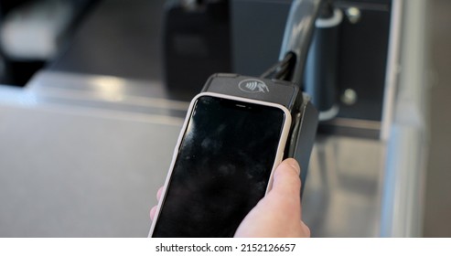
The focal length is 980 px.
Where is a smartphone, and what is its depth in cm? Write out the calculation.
Position in the image: (220, 165)
Edge pixels: (175, 237), (263, 101)
Span in the image = √((263 − 175)² + (237 − 101)²) = 162 px
True span ≈ 12.2 cm
Distance = focal length × true span ÷ span in the image = 980 × 12.2 ÷ 162 = 73.8 cm
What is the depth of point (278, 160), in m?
0.734
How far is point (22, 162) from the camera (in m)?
1.080
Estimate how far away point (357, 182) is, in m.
1.038
